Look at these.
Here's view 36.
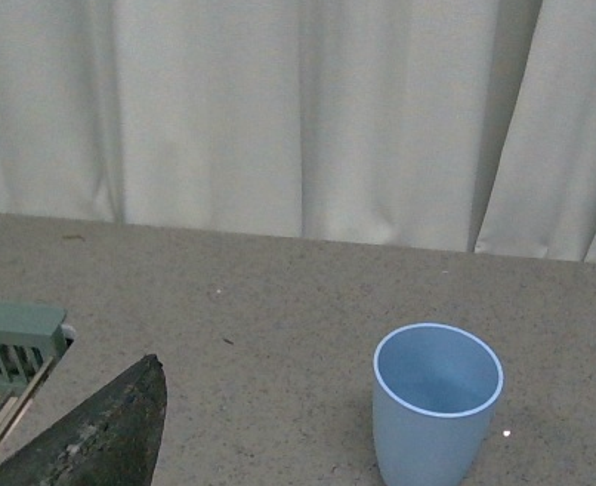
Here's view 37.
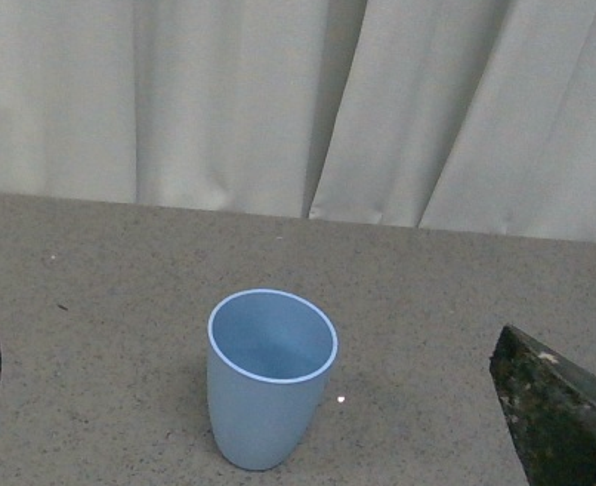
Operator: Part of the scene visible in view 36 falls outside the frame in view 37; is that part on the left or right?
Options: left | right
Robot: left
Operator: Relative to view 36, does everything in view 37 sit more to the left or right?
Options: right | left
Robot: left
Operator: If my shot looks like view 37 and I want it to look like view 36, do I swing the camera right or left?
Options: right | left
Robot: left
